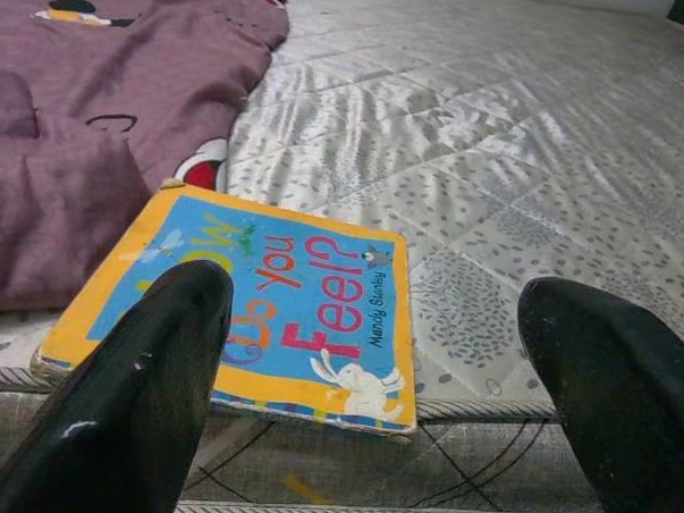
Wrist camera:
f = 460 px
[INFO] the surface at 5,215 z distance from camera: 25.1 cm
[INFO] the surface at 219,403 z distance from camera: 22.5 cm
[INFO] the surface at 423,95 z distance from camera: 61.5 cm
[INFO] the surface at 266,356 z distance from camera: 24.8 cm
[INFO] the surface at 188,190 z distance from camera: 34.6 cm
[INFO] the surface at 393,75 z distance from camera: 66.2 cm
